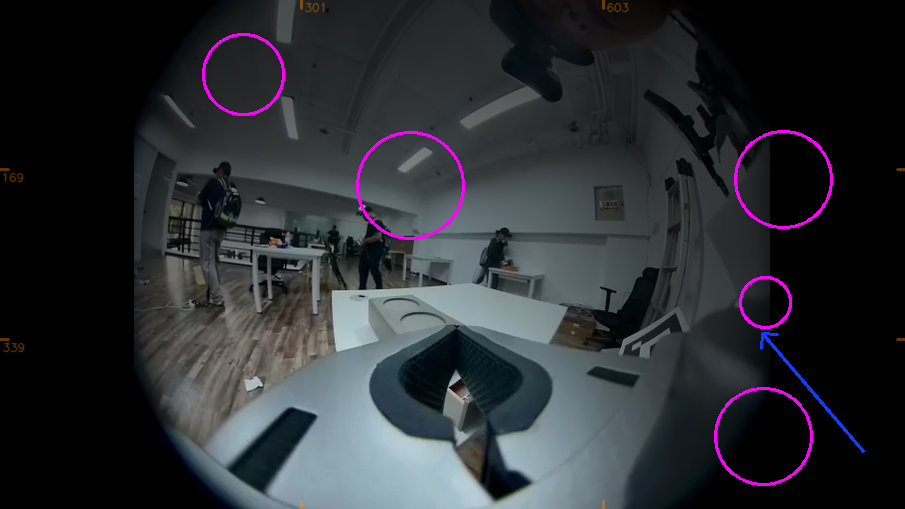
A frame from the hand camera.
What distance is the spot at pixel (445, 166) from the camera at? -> It's about 3.70 m away.
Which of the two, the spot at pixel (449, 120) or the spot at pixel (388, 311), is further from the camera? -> The spot at pixel (449, 120), I'd say.
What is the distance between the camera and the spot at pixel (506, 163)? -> 2.86 m from the camera.
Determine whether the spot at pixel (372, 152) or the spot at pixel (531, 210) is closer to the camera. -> Closer: the spot at pixel (531, 210)
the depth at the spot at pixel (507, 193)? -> The spot at pixel (507, 193) sits about 2.86 m away.
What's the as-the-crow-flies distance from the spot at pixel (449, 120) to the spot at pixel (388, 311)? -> approx 3.24 m
